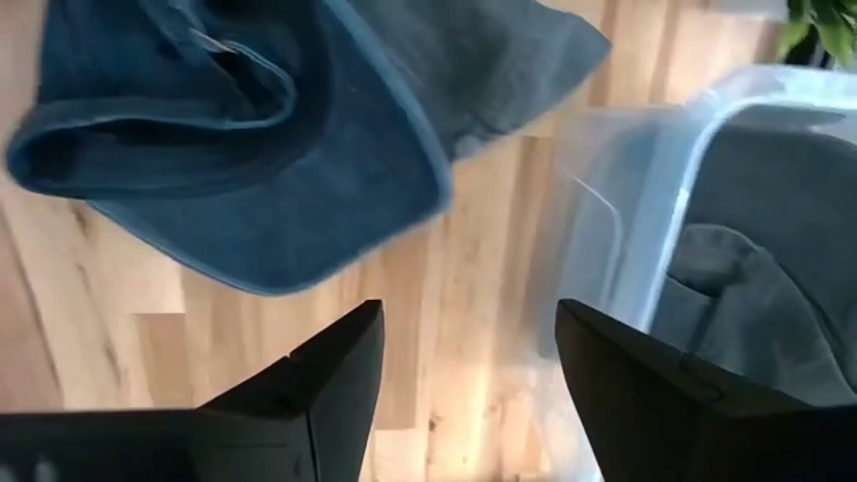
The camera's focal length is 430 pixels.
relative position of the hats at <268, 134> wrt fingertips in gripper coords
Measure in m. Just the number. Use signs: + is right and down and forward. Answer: (-0.099, -0.028, 0.134)
